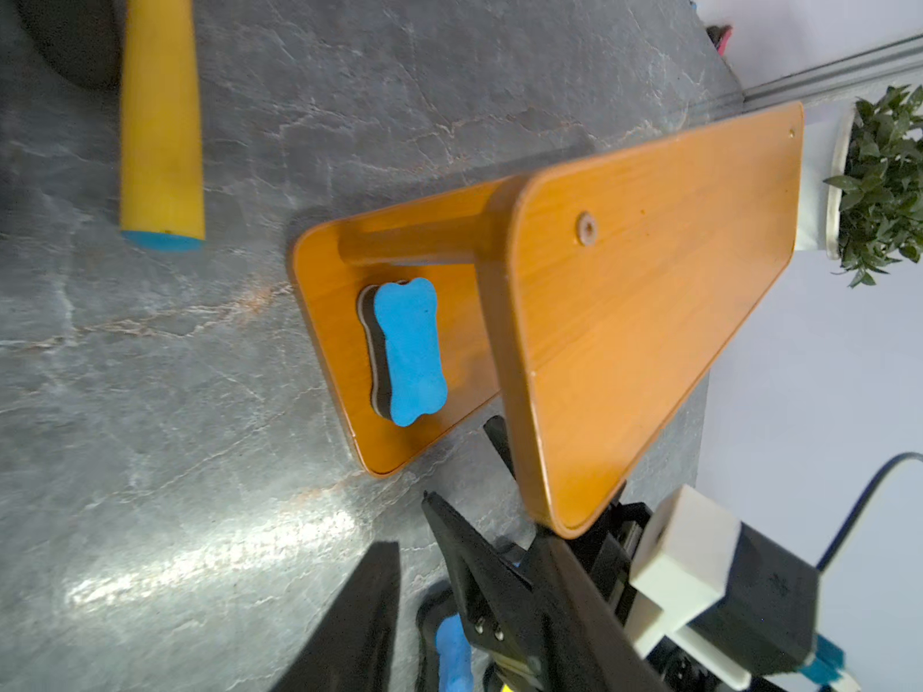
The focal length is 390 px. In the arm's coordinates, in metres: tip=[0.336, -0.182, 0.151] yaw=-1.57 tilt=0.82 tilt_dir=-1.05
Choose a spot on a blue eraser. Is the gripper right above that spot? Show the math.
Blue eraser: at (396, 308)
Spot straight below the gripper: (278, 429)
Offset right in the picture ≈ 0.048 m
Offset up in the picture ≈ 0.056 m
Picture right, in the arm's axes = (cos(yaw), sin(yaw)) = (cos(-1.57), sin(-1.57)) = (0.001, -1.000)
Picture up, in the arm's axes = (-sin(yaw), cos(yaw)) = (1.000, 0.001)
Move = offset right × picture right + offset up × picture up = 0.048 × (0.001, -1.000) + 0.056 × (1.000, 0.001) = (0.056, -0.048) m
New position = tip + move = (0.336, -0.182) + (0.056, -0.048) = (0.392, -0.230) m
Distance to move = √(0.056² + (-0.048)²) = 0.074 m
Lined up (within 0.02 m)? 0.074 ≥ 0.02, so no
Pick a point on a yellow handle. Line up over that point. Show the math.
Yellow handle: at (161, 119)
Spot straight below the gripper: (278, 429)
Offset right in the picture ≈ -0.041 m
Offset up in the picture ≈ 0.119 m
Picture right, in the arm's axes = (cos(yaw), sin(yaw)) = (cos(-1.57), sin(-1.57)) = (0.001, -1.000)
Picture up, in the arm's axes = (-sin(yaw), cos(yaw)) = (1.000, 0.001)
Move = offset right × picture right + offset up × picture up = -0.041 × (0.001, -1.000) + 0.119 × (1.000, 0.001) = (0.119, 0.041) m
New position = tip + move = (0.336, -0.182) + (0.119, 0.041) = (0.455, -0.141) m
Distance to move = √(0.119² + 0.041²) = 0.126 m
Lined up to begin with (within 0.02 m)? 0.126 ≥ 0.02, so no
